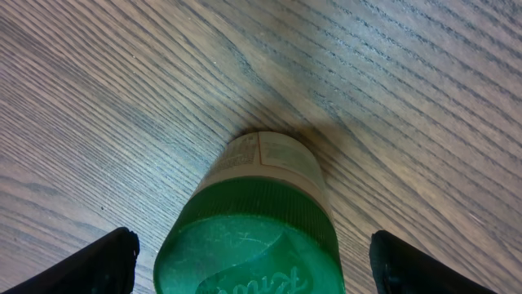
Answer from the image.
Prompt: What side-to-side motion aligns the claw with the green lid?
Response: 2 mm left

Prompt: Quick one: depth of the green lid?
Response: approx. 76 mm

